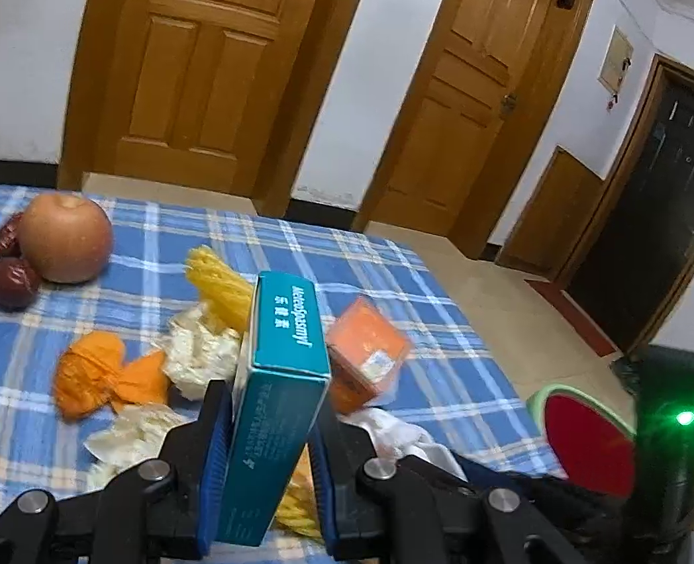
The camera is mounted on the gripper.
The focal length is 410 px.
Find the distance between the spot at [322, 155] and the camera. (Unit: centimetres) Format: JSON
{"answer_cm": 166}
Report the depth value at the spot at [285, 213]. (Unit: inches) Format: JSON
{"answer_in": 70}
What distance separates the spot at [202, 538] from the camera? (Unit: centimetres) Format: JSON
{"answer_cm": 6}
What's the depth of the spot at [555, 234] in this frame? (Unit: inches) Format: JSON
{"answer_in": 104}
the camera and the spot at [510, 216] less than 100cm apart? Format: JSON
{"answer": false}
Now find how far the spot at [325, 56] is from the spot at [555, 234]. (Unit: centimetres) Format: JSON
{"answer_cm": 206}
